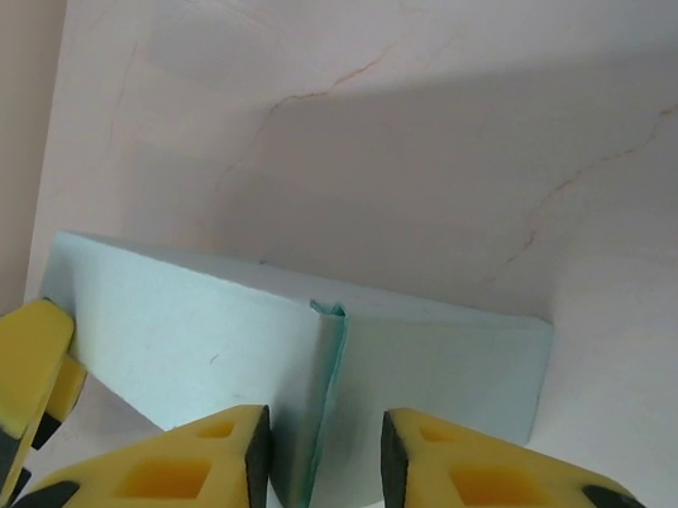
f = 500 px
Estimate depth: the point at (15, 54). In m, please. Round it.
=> 0.56 m
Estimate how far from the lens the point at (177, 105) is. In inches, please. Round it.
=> 13 in
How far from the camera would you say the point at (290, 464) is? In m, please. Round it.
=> 0.09 m
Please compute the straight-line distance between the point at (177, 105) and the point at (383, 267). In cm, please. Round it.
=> 22 cm
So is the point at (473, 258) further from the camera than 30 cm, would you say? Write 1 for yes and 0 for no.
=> 0
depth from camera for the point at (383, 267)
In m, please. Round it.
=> 0.21 m
